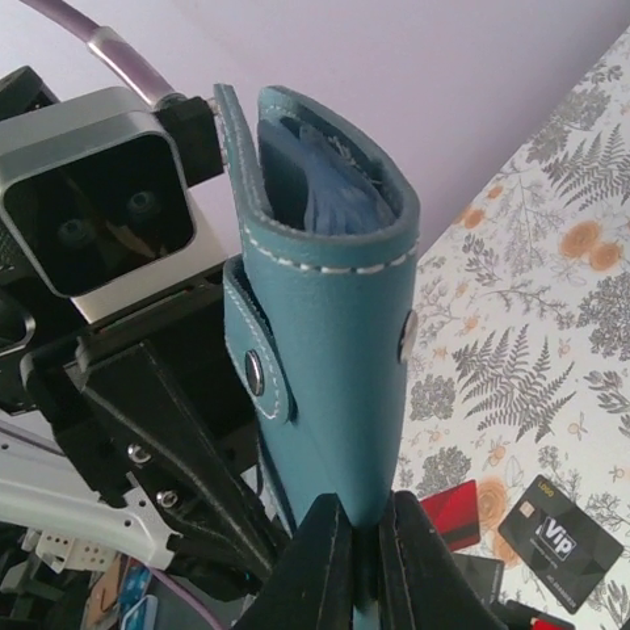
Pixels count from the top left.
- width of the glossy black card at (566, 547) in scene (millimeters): 52
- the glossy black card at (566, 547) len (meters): 0.079
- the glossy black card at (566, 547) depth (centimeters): 37.3
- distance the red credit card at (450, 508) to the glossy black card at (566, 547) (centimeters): 11.3
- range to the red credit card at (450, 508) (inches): 18.4
